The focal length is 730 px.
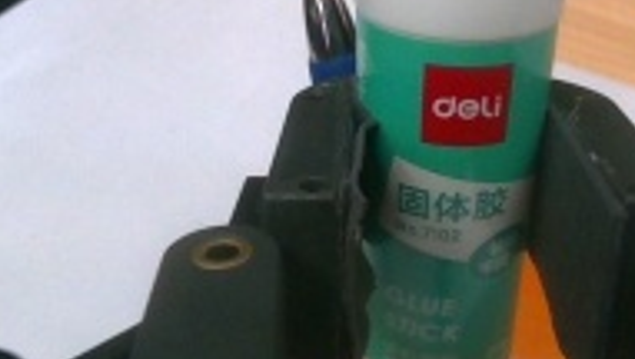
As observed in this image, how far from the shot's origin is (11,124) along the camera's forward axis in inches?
13.06

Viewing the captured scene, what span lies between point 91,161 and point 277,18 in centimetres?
11.2

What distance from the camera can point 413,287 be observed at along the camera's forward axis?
3.81 inches

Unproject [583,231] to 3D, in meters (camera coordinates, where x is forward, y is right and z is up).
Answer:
(0.079, 0.029, -0.006)

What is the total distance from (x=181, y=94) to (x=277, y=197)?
26.2 cm

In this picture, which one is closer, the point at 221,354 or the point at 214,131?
the point at 221,354

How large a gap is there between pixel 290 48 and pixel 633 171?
0.27 metres

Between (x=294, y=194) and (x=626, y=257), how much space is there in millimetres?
34

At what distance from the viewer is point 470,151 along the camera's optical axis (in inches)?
3.36

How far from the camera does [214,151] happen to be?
30.1 centimetres

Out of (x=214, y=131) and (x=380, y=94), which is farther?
(x=214, y=131)

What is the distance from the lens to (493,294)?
98 millimetres

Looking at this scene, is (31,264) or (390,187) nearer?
(390,187)

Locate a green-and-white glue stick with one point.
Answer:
(467, 68)

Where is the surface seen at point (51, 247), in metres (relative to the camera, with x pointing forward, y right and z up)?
(0.282, -0.098, -0.024)

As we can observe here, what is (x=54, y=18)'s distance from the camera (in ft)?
1.26

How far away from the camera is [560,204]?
0.09 meters

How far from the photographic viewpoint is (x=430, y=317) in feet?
0.32
